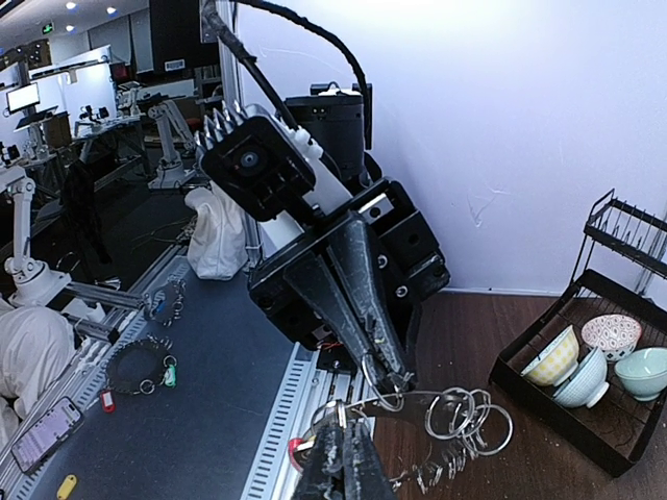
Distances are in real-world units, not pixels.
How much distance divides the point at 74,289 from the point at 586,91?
1256mm

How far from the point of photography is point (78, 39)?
11.238ft

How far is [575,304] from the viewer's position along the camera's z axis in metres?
0.659

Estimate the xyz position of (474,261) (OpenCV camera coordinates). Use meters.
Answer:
(0.310, 0.034, 0.768)

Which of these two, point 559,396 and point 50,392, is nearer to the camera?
point 559,396

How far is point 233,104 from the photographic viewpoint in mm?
130

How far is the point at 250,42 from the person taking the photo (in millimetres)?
601

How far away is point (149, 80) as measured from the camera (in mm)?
4062

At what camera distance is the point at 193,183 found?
1246mm

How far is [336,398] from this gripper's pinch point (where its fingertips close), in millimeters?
467

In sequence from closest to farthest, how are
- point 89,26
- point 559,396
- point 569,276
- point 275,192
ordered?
point 275,192 → point 559,396 → point 569,276 → point 89,26

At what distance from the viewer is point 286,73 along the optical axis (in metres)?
0.626

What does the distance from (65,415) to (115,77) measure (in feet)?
13.671

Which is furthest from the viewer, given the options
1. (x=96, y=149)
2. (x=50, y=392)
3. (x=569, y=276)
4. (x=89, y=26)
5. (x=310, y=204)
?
(x=89, y=26)

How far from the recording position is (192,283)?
77.8 centimetres

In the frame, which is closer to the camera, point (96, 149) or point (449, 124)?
point (449, 124)

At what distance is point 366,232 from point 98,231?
244.2 cm

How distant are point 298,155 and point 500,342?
0.600 meters

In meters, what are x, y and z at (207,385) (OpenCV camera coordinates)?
(-0.219, 0.234, 0.537)

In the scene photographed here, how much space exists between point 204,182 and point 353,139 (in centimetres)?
117.1

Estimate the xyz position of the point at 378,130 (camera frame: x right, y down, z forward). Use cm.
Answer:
(7.9, -22.7, 66.4)

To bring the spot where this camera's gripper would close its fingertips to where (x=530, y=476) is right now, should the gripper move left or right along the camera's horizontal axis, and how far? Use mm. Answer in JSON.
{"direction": "right", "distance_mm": 268}

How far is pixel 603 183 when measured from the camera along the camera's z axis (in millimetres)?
613

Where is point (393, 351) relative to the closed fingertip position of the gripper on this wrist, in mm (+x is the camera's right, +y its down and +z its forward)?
(18, -17, 30)

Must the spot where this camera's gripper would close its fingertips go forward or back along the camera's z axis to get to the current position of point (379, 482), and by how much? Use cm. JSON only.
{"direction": "back", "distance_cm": 3.1}

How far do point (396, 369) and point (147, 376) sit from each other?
23.26 inches
